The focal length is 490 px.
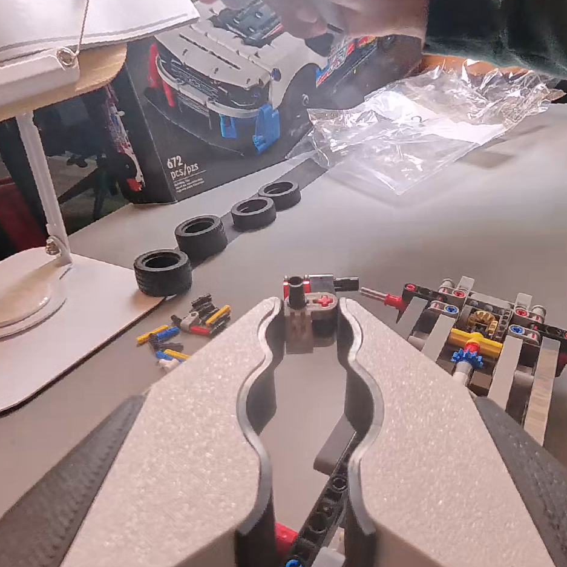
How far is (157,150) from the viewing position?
54.7 centimetres

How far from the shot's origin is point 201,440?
8.3 cm

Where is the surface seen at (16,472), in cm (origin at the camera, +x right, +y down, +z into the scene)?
(-14.6, 10.8, 26.6)

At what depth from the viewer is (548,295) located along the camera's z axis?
1.016 feet

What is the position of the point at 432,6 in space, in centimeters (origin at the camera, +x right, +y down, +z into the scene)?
(10.7, -18.8, 36.9)

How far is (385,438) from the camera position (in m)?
0.08

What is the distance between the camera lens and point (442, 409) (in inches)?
3.46

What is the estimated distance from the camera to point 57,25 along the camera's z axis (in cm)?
36.9

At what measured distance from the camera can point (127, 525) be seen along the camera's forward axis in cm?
6.7

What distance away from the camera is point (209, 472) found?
0.249 ft

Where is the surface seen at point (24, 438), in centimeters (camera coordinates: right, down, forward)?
(-15.3, 9.6, 28.9)

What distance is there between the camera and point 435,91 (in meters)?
0.61
